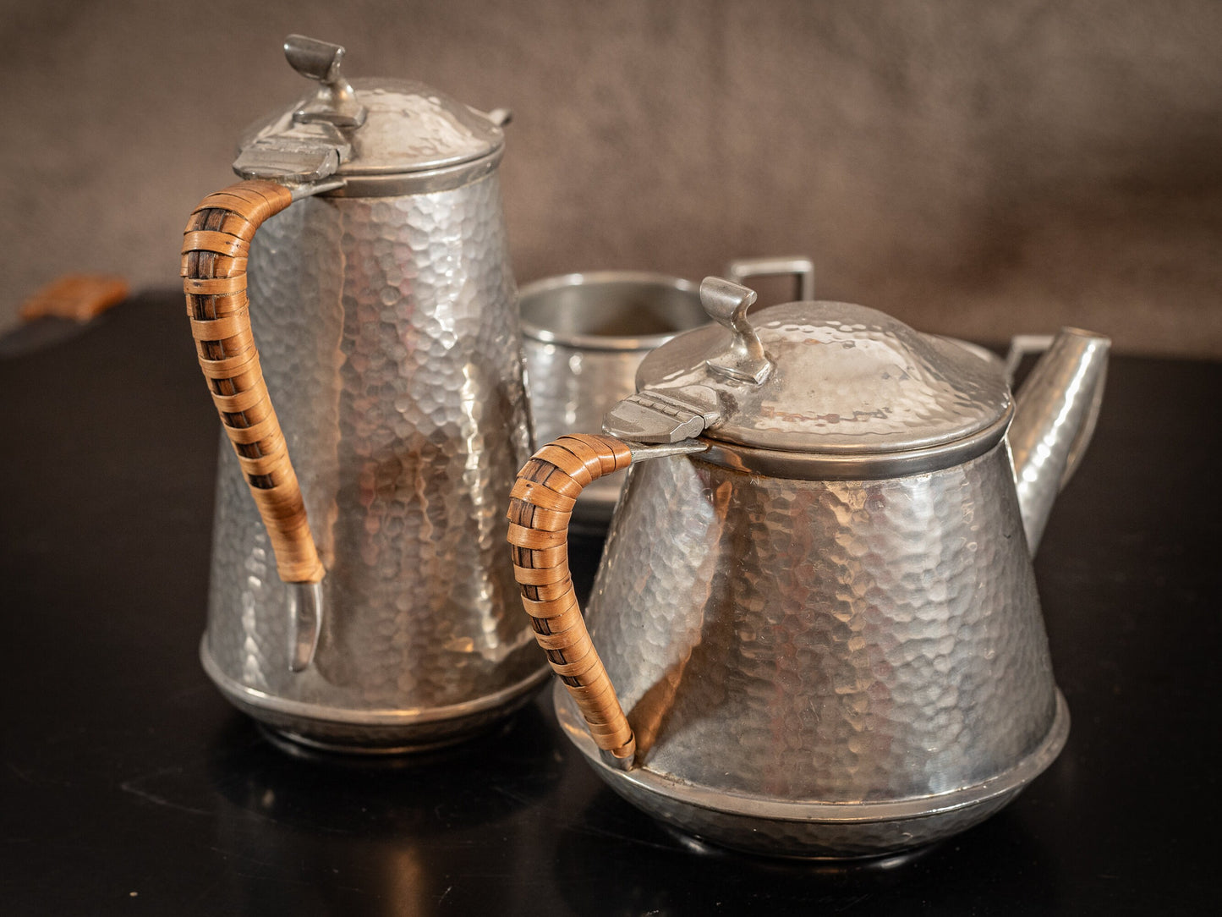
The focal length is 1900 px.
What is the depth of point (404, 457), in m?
0.56
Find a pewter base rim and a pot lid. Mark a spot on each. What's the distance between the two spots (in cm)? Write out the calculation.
Pewter base rim: at (813, 806), depth ≈ 50.1 cm
Pot lid: at (812, 381), depth ≈ 49.8 cm
Difference in the image plane ≈ 11.2 cm
Depth difference = 50.1 − 49.8 = 0.3 cm
Distance = √(difference in the image plane² + depth difference²) = √(11.2² + 0.3²) = 11.2 cm
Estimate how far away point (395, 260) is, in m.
0.54
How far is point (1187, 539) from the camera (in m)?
0.75
